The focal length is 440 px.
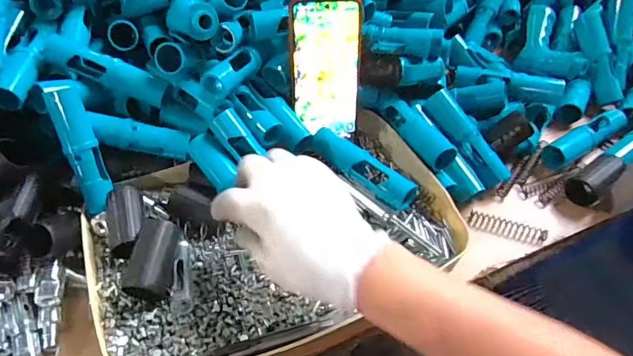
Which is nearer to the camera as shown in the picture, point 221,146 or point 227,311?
point 227,311

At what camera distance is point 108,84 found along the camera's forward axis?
43.0 centimetres

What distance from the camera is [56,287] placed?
0.38m

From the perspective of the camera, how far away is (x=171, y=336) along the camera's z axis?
0.33m

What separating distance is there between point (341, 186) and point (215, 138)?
151 millimetres

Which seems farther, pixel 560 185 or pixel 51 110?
pixel 560 185

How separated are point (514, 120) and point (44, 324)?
1.751ft

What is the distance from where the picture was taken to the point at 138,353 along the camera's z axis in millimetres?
326

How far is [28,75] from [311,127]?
0.29m

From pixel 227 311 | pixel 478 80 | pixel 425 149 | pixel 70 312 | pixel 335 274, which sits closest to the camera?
pixel 335 274

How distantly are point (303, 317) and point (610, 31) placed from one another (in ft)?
1.80

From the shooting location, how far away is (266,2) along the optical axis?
479mm

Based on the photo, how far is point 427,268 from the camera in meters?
0.31

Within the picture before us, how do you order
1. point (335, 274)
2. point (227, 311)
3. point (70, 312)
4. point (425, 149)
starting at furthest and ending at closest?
point (425, 149), point (70, 312), point (227, 311), point (335, 274)

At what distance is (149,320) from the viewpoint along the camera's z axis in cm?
34.1

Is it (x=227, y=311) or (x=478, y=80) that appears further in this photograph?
(x=478, y=80)

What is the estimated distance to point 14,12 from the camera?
0.44 m

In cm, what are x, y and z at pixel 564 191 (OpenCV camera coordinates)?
(27.0, 1.5, 49.8)

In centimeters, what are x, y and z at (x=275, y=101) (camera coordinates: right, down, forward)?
(-4.4, -8.0, 46.4)

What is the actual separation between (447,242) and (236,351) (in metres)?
0.21

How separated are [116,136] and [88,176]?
0.05m

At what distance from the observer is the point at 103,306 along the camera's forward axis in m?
0.35

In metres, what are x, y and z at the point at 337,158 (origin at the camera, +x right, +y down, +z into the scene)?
(0.020, -0.019, 0.452)
